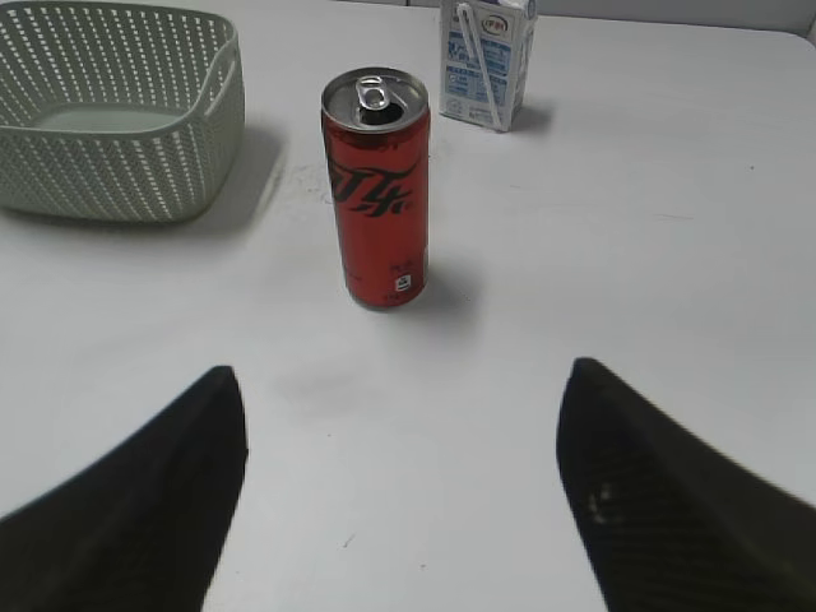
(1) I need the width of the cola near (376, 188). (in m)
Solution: 0.057 metres
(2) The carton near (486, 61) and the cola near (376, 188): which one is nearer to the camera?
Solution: the cola
